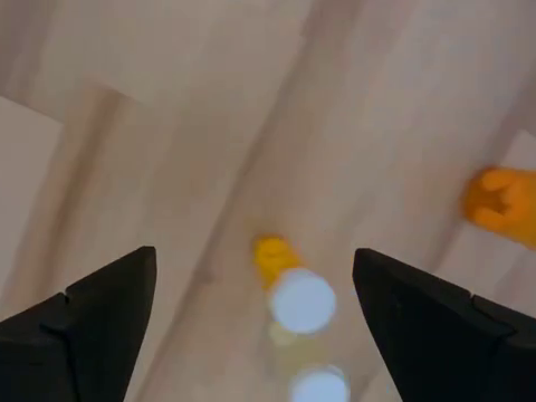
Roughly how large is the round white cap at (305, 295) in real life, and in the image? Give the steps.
Actual size ≈ 2.6 cm
Edges: (287, 330), (317, 276)
Size in pixels = sqrt((317 - 287)^2 + (330 - 276)^2) = 62 px
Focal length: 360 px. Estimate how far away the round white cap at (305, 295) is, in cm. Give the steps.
Depth = focal length * actual size / size in pixels = 360 * 2.6 / 62 = 15.1 cm
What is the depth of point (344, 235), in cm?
21.2
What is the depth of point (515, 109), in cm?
20.7
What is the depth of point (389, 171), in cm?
20.6
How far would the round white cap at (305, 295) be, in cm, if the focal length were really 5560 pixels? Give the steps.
Depth = focal length * actual size / size in pixels = 5560 * 2.6 / 62 = 233.2 cm
